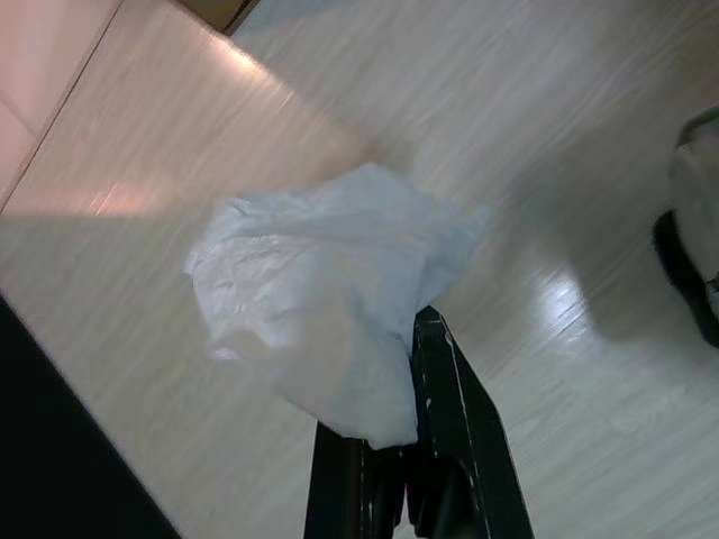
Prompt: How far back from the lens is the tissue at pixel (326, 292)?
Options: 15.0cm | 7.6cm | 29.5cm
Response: 7.6cm

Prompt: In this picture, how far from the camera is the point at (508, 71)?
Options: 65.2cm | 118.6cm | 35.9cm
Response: 65.2cm

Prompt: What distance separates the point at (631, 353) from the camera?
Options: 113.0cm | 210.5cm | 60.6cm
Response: 60.6cm

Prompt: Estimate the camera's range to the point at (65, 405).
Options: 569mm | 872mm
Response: 872mm

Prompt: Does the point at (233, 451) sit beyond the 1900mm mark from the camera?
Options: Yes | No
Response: No

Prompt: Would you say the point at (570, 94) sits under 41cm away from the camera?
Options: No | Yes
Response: No

